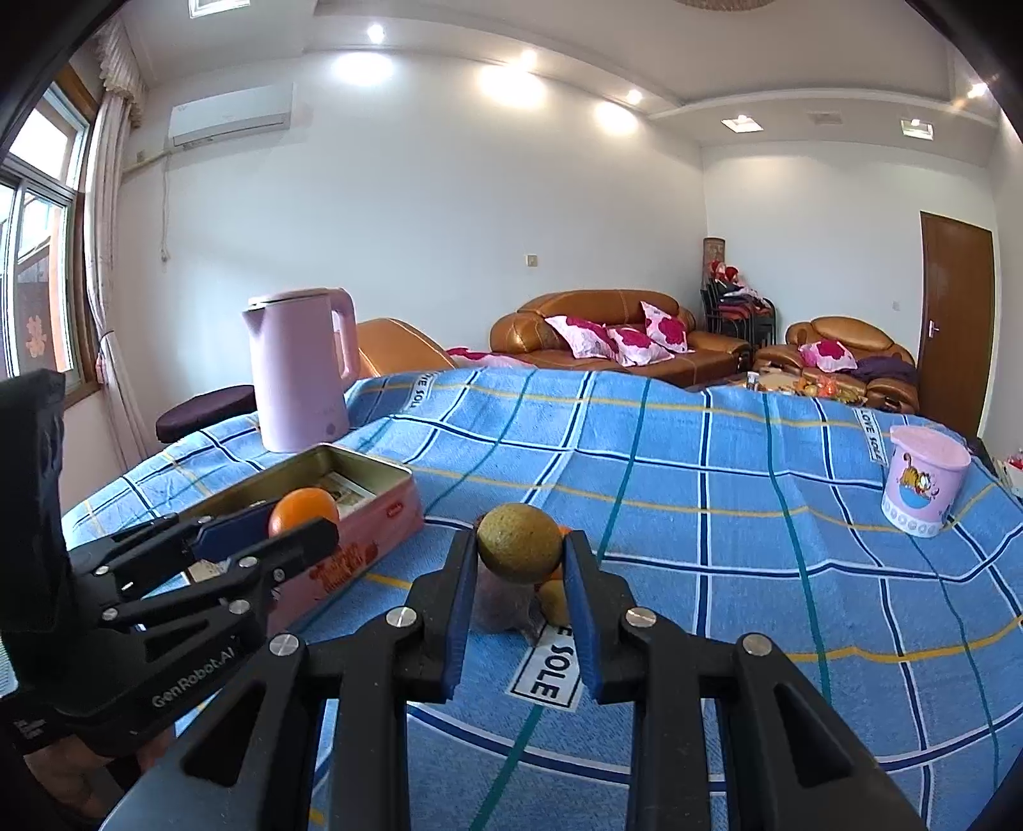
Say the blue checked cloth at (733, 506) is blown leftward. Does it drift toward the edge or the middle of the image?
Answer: the middle
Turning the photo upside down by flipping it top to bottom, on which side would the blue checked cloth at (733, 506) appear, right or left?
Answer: right
